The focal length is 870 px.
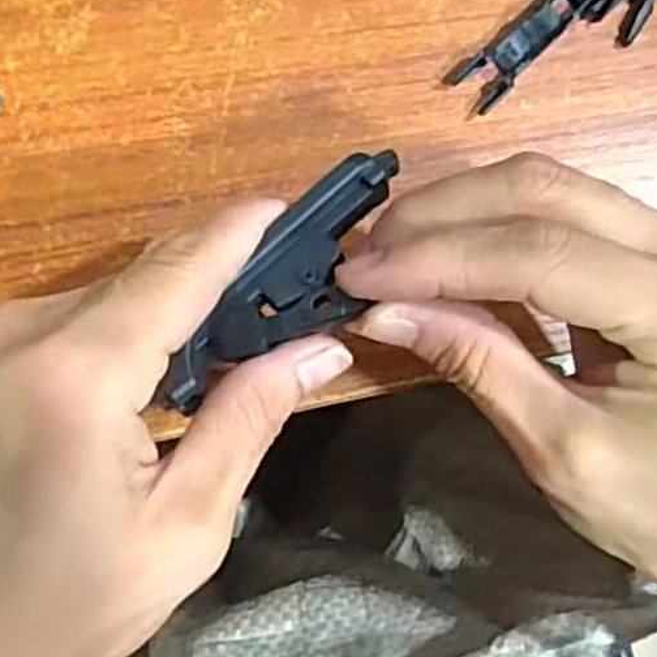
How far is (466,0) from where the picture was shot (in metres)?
0.253

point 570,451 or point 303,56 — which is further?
point 303,56

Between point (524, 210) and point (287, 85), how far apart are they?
98mm

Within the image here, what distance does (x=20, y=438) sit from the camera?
0.152 meters

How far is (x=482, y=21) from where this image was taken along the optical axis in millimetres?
253

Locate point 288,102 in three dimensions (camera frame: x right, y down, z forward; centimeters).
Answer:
(-1.1, -6.4, 24.6)

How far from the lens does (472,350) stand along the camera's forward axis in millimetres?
185

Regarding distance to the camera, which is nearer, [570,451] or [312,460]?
[570,451]

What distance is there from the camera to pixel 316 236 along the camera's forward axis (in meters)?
0.197

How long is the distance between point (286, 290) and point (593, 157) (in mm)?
118

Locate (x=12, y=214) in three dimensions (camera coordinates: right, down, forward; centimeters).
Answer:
(-8.5, -3.1, 23.7)

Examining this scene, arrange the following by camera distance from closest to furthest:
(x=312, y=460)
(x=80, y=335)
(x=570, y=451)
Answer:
(x=80, y=335)
(x=570, y=451)
(x=312, y=460)

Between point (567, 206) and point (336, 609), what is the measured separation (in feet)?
0.653

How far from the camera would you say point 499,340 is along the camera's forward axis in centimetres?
18.6

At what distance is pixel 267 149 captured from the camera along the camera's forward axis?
0.805 feet

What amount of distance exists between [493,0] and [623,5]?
0.131 feet

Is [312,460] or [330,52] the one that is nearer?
[330,52]

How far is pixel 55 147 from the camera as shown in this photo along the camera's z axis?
23.9cm

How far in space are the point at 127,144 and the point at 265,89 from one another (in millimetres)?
41

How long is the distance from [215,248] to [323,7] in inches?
4.11

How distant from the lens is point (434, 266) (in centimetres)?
17.4

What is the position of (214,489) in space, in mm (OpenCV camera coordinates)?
(-23, 32, 176)

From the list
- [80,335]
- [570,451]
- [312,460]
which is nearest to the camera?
[80,335]
